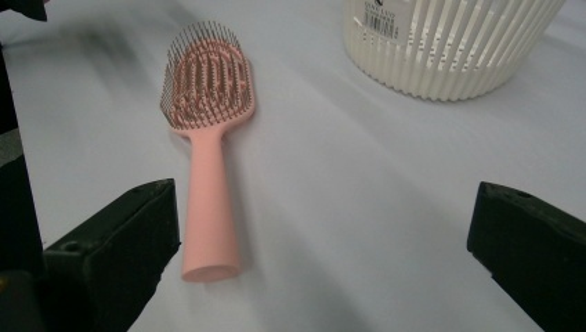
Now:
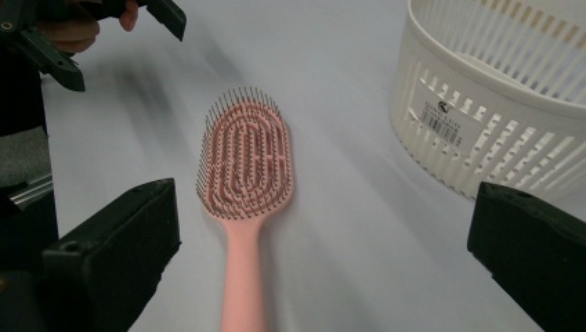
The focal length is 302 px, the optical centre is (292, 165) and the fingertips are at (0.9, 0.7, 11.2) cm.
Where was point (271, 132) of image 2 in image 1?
[232, 62]
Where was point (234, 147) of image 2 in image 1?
[197, 76]
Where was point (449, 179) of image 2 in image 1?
[396, 80]
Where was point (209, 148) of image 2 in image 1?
[173, 79]
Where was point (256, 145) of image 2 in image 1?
[217, 74]
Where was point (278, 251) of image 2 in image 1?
[242, 158]
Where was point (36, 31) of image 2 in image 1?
out of view
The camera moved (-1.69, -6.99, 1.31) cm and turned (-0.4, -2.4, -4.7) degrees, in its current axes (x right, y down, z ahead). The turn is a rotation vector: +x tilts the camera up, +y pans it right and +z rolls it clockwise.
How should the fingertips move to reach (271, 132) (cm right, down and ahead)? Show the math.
Same point in image 1: (232, 62)
Lens distortion: small
With the camera's turn undone = (232, 62) rotated by (0.4, 2.4, 4.7) degrees = (254, 56)
Disparity in y = 56 − 132 = -76 px
Pixels from centre = 56 − 165 = -109 px
Depth = (focal length × move down − pixels from centre × move ahead) / disparity = (302 × (-6.99) − (-109) × 1.31) / (-76) = (-2110.98 − (-142.79)) / (-76) = -1968.19 / (-76) = 25.9 cm
Right of the camera = (x − centre x) × depth / focal length = (271 − 292) × 25.9 / 302 = -1.8 cm
Down from the camera = (y − centre y) × depth / focal length = (132 − 165) × 25.9 / 302 = -2.8 cm
From the fingertips = (right, down, depth) − fingertips = (-1.8, -2.8, 25.9) − (0.9, 0.7, 11.2) = (-2.7, -3.5, 14.7) cm
Between the fingers? no
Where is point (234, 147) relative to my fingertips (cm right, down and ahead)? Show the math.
Same point in image 1: (197, 76)
Lens distortion: small
With the camera's turn undone = (197, 76) rotated by (0.4, 2.4, 4.7) degrees = (218, 68)
Disparity in y = 68 − 147 = -79 px
Pixels from centre = 68 − 165 = -97 px
Depth = (focal length × move down − pixels from centre × move ahead) / disparity = (302 × (-6.99) − (-97) × 1.31) / (-79) = (-2110.98 − (-127.07)) / (-79) = -1983.91 / (-79) = 25.1 cm
Right of the camera = (x − centre x) × depth / focal length = (234 − 292) × 25.1 / 302 = -4.8 cm
Down from the camera = (y − centre y) × depth / focal length = (147 − 165) × 25.1 / 302 = -1.5 cm
From the fingertips = (right, down, depth) − fingertips = (-4.8, -1.5, 25.1) − (0.9, 0.7, 11.2) = (-5.7, -2.2, 13.9) cm
Between the fingers? no
